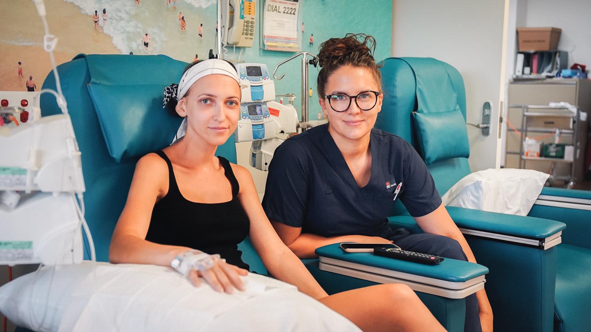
Where along the depth axis is the black smartphone, counting from the camera, in metres? Leave out the unit.
Answer: 2.05
Camera-to-spot at pixel (495, 58) range, in metres? Leave out the unit.
Answer: 3.10
Distance, the black smartphone at (365, 247) to the black-framed eyeglasses at (359, 98), in metres? Leave out the unit.
Answer: 0.40
Tell me the distance from the viewpoint to the black-framed eyeglasses. Give it in metres. Leave out the unit.
Answer: 2.16
Which lies at the greater depth: the spot at pixel (224, 183) or the white pillow at (498, 191)?
Answer: white pillow at (498, 191)
In the actual world, the white pillow at (498, 191) is how far from the spot at pixel (495, 58), in metres? Leave out the unit.
Answer: 0.69
So how far away from us is the spot at pixel (207, 6) in this picture, in metres? Leave out the unit.
Answer: 2.86
